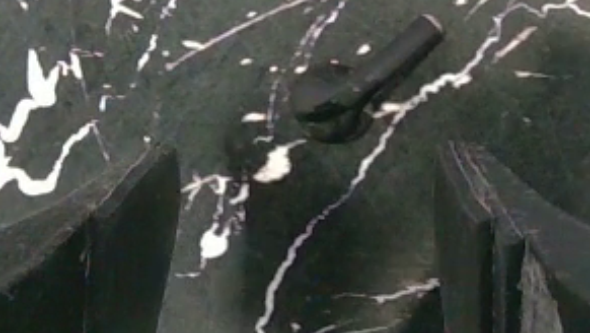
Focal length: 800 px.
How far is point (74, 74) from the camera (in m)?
0.18
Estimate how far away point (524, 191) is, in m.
0.11
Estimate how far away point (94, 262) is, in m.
0.09
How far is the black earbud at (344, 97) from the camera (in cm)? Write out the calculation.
True size ~ 2.8 cm
Opposite edges: (298, 119), (421, 61)
Size in pixels = sqrt((421 - 298)**2 + (119 - 61)**2) = 136 px
Depth = focal length * true size / size in pixels = 800 * 2.8 / 136 = 16.5 cm
